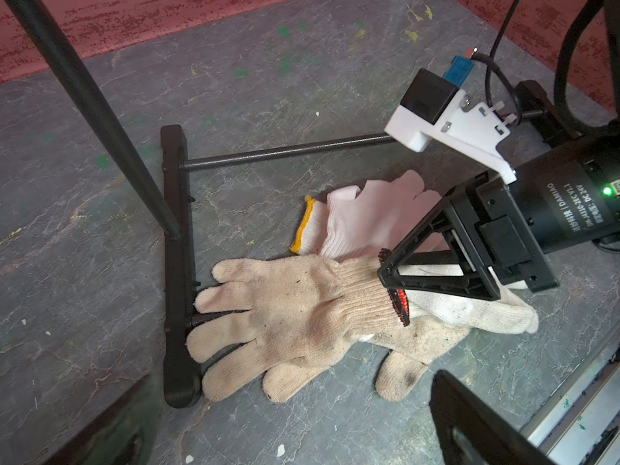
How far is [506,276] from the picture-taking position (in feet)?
0.573

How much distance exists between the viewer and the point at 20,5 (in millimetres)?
105

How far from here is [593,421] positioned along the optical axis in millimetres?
286

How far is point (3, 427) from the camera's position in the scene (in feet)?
0.741

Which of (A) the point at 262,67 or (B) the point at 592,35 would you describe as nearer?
(A) the point at 262,67

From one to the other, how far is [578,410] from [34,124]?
0.730 metres

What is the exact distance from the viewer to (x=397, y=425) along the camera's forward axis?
0.868 feet

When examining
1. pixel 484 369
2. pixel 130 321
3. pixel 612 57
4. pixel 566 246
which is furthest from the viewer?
pixel 484 369

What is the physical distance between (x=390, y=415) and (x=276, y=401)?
11.0 centimetres

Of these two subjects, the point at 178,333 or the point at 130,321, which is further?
the point at 130,321

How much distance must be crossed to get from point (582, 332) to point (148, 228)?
51.0 cm

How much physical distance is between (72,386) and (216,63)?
0.457m

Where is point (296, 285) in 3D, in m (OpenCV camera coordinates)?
(-0.015, 0.052, 0.286)

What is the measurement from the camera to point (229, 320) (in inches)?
10.42

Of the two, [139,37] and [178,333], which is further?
[139,37]

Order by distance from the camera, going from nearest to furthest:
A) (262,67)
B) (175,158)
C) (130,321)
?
(130,321) → (175,158) → (262,67)

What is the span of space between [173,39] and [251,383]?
20.98 inches

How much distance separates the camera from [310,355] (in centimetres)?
25.8

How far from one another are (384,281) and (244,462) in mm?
193

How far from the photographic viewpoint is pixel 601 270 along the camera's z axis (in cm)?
36.1

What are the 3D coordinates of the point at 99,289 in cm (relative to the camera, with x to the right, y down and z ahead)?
(-22.7, 5.7, 28.3)

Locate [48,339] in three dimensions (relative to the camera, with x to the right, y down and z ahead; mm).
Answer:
(-260, 100, 258)

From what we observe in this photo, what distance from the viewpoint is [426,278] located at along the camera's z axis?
21.0cm
